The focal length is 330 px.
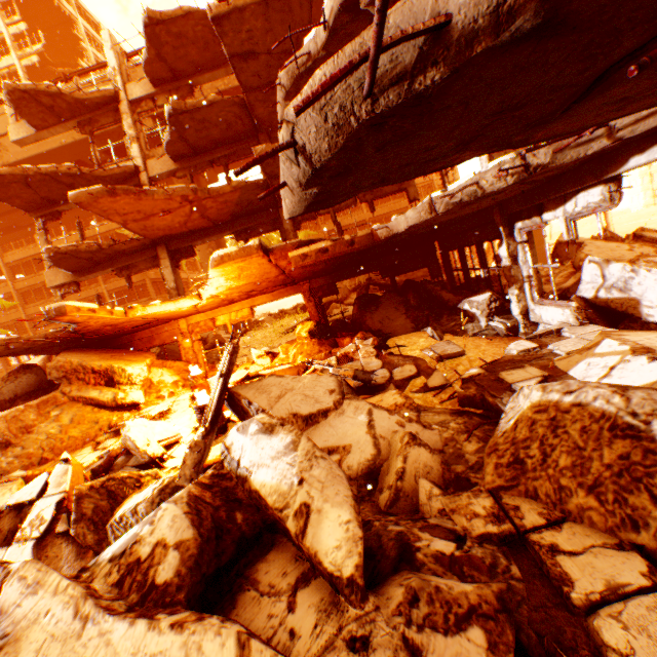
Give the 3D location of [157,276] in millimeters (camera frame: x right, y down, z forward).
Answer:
(-19934, -6046, 38312)

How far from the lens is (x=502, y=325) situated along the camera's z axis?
7.67 metres

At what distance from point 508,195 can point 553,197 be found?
2.31 ft

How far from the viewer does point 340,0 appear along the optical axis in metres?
4.49

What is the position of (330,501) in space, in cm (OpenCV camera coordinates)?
(1, 109, 207)

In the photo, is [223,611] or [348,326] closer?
[223,611]

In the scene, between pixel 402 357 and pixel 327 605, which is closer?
pixel 327 605

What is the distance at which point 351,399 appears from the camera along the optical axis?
15.8ft

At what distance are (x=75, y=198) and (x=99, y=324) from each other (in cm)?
356

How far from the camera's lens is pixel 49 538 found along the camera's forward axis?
411 cm

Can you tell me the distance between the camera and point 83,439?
920 centimetres

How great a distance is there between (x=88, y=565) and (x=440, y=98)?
10.4 ft

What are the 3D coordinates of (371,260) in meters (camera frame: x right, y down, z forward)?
(1.55, -2.48, 11.94)

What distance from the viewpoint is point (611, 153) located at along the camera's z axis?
13.7ft

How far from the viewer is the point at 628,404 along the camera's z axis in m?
2.44

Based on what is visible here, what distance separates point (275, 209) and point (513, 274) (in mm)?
8729

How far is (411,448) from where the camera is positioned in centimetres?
350

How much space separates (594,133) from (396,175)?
9.96ft

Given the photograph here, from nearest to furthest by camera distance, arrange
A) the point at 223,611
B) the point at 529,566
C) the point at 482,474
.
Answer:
1. the point at 223,611
2. the point at 529,566
3. the point at 482,474

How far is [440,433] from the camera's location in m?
4.21

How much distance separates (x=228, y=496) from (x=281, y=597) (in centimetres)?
79

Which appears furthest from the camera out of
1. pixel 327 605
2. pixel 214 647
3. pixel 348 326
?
pixel 348 326

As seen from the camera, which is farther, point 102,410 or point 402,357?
point 102,410
